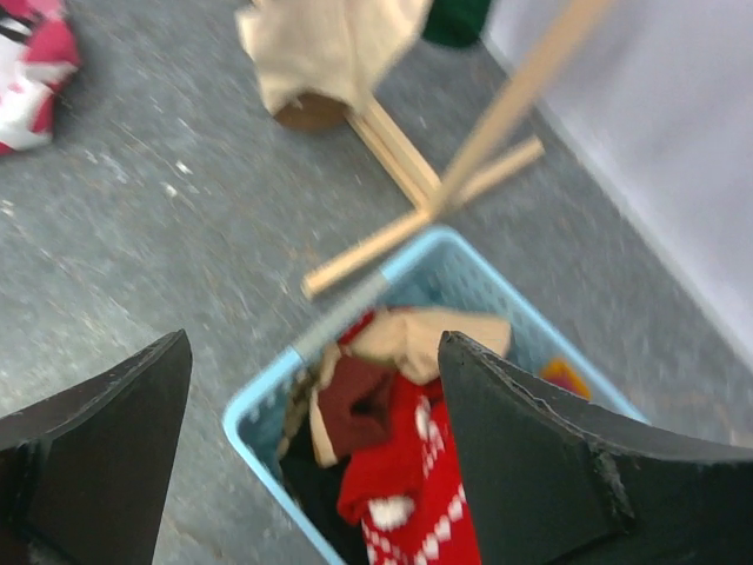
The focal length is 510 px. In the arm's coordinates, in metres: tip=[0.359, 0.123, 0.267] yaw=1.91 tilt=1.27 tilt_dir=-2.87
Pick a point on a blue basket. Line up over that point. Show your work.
Blue basket: at (438, 273)
Where the gripper would land: (258, 424)
Offset right in the image ≈ 0.136 m
Offset up in the image ≈ 0.115 m
Image right, in the arm's axes = (cos(yaw), sin(yaw)) = (cos(1.91), sin(1.91)) = (-0.333, 0.943)
Image up, in the arm's axes = (-sin(yaw), cos(yaw)) = (-0.943, -0.333)
Move = offset right × image right + offset up × image up = 0.136 × (-0.333, 0.943) + 0.115 × (-0.943, -0.333) = (-0.154, 0.090) m
New position = tip + move = (0.359, 0.123) + (-0.154, 0.090) = (0.205, 0.213) m
Distance to move = √((-0.154)² + 0.090²) = 0.178 m
Lined up to begin with (within 0.02 m)? 0.178 ≥ 0.02, so no
